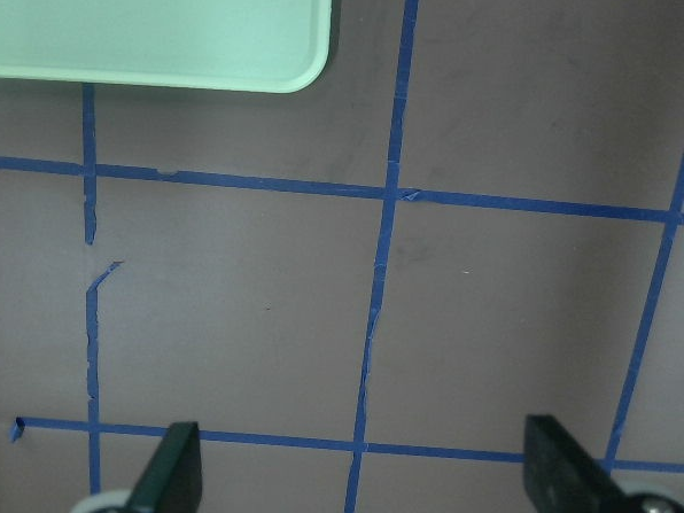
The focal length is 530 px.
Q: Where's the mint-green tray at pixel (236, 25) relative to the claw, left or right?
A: left
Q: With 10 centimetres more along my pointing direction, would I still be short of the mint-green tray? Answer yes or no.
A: yes
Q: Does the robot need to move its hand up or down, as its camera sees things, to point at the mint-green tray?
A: up
